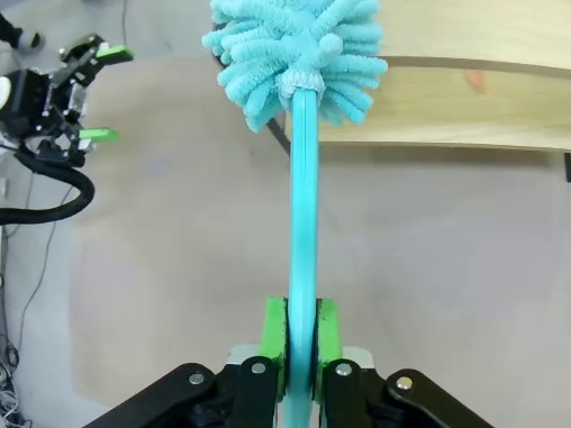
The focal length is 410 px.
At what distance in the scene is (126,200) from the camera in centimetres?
66.5

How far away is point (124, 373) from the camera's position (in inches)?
25.28

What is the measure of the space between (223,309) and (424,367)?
0.979ft

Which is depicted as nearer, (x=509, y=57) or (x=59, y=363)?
(x=509, y=57)

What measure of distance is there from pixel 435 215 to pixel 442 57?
1.100 feet

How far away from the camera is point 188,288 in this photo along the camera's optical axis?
61.4cm

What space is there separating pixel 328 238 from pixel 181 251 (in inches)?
9.13

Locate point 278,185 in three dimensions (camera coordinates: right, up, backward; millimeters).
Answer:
(-10, 40, -583)

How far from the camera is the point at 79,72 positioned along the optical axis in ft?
1.359

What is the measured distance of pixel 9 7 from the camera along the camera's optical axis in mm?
1789

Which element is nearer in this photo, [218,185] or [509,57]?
[509,57]

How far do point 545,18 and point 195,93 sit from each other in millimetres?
549

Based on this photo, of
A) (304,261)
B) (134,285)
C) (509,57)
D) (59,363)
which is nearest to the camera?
(304,261)

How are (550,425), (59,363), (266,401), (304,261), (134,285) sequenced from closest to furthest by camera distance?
1. (266,401)
2. (304,261)
3. (550,425)
4. (134,285)
5. (59,363)

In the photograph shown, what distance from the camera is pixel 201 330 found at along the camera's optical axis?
23.70 inches

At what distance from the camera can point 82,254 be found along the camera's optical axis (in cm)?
68.9

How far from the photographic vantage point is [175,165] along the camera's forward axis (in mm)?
639

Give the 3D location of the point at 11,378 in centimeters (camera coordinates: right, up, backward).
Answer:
(-139.7, -86.0, -166.7)

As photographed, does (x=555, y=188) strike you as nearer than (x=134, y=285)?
Yes

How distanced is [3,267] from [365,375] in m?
2.164

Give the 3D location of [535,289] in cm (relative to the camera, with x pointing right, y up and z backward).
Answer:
(32.5, -9.9, -46.0)

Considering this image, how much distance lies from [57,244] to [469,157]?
165.6cm

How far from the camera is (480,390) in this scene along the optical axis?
47.1 cm
